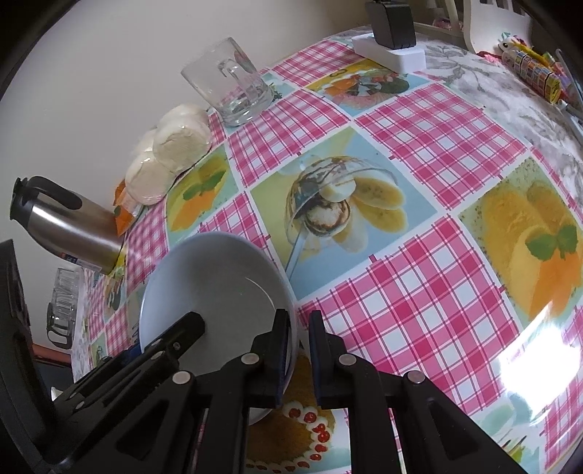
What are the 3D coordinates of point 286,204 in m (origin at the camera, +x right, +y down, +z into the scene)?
(-0.007, -0.044, 0.181)

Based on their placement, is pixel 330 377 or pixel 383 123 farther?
pixel 383 123

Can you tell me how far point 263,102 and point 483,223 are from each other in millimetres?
284

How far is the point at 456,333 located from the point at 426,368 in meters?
0.027

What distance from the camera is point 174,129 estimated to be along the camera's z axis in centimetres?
22.1

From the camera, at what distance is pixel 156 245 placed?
25.6 centimetres

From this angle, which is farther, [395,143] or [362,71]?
[362,71]

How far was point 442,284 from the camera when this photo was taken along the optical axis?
0.372 ft

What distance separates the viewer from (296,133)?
0.204 m

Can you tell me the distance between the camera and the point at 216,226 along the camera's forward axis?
8.31 inches

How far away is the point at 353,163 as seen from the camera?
166 millimetres

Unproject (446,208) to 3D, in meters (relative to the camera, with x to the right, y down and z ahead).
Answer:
(0.101, -0.033, 0.124)

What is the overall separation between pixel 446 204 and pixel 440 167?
0.109 ft

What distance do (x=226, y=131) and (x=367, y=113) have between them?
0.201 meters

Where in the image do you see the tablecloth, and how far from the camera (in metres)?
(418, 302), 0.117 metres

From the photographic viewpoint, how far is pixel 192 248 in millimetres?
146

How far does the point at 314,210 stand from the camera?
16.7 cm

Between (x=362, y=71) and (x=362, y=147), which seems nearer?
(x=362, y=147)
